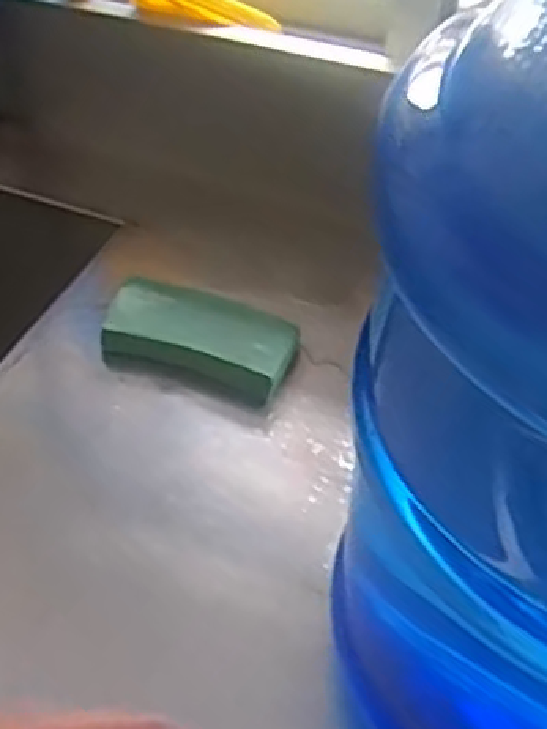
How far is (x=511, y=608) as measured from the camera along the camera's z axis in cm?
44.6

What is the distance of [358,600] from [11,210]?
41.51 inches

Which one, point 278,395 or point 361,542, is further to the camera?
point 278,395

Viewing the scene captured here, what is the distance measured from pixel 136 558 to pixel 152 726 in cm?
31.6

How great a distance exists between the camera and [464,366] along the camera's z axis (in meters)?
0.315

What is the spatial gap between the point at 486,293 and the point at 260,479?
0.382 m

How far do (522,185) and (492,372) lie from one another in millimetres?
60

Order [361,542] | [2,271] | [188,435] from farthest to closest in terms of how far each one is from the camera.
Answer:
[2,271], [188,435], [361,542]

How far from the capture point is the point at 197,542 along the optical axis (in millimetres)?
642

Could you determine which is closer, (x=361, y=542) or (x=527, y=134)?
(x=527, y=134)

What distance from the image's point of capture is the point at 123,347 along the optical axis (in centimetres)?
73.1

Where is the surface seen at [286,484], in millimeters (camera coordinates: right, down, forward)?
(8, 83, 665)

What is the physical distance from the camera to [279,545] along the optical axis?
0.639 meters

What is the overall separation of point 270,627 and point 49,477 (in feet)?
0.608

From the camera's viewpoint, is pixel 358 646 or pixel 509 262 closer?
pixel 509 262

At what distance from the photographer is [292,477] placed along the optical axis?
0.669 meters

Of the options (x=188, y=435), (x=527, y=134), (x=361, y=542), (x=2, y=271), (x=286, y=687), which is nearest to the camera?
(x=527, y=134)

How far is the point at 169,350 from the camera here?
73.2 cm

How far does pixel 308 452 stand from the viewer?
0.681 m

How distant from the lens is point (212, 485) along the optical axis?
66.4cm

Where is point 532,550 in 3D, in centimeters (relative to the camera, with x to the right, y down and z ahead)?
(10.5, 7.6, 40.2)

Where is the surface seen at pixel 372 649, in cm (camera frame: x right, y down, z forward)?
(5.2, 15.1, 51.7)

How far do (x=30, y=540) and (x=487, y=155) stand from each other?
44.5 cm
